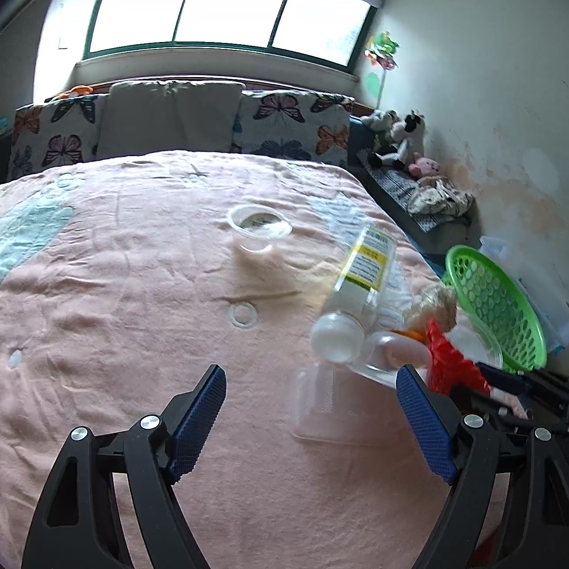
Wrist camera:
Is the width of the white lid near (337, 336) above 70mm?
no
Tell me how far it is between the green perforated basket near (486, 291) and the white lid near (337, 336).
approx. 465mm
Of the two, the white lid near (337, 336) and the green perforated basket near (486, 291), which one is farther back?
the green perforated basket
